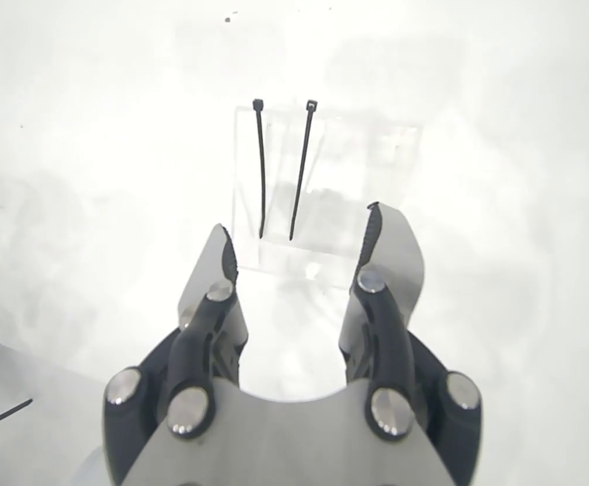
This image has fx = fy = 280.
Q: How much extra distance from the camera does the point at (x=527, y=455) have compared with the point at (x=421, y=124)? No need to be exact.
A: 66 mm
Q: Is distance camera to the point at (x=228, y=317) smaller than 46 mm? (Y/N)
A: N
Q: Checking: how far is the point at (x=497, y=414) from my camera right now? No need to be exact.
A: 205 mm
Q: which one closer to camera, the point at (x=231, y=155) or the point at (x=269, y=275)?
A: the point at (x=231, y=155)
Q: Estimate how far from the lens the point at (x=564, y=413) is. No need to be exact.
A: 192 mm
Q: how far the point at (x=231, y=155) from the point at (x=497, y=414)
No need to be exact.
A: 277 mm
